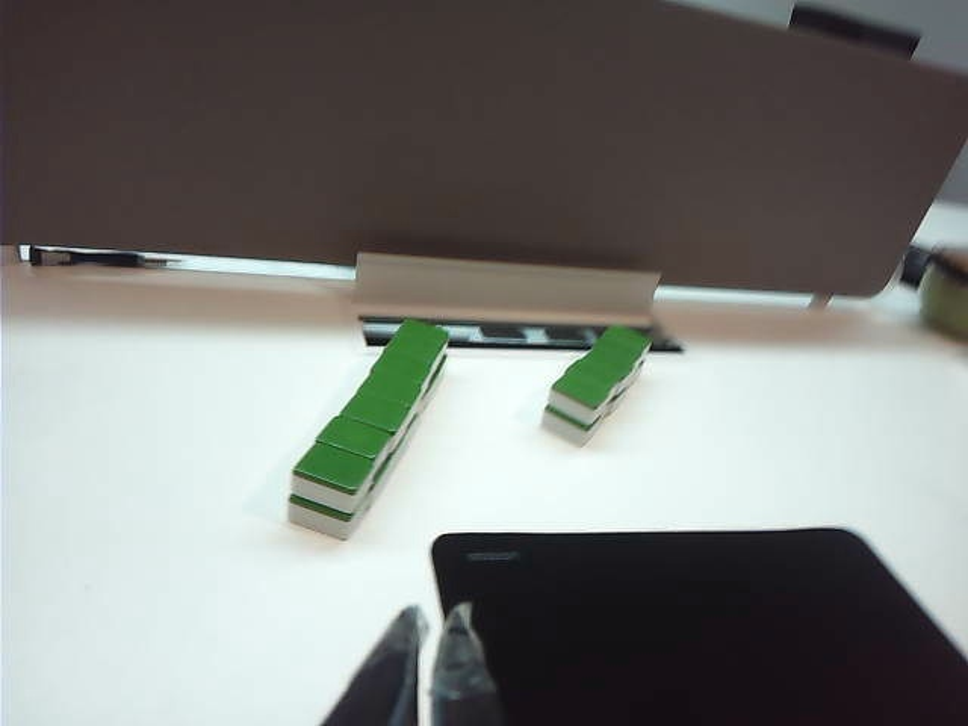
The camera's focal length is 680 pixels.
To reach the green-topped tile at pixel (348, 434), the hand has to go left.
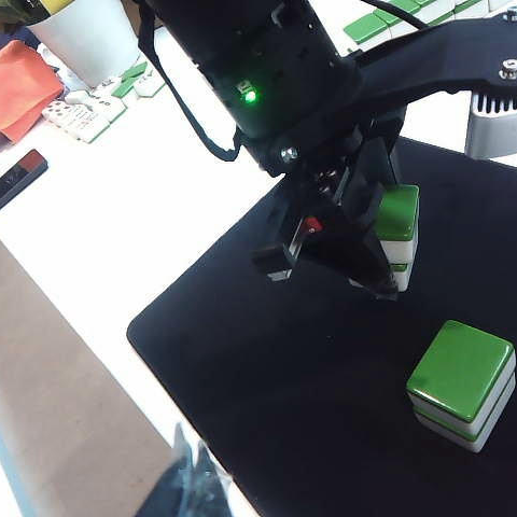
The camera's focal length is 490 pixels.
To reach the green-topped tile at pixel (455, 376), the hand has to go right.
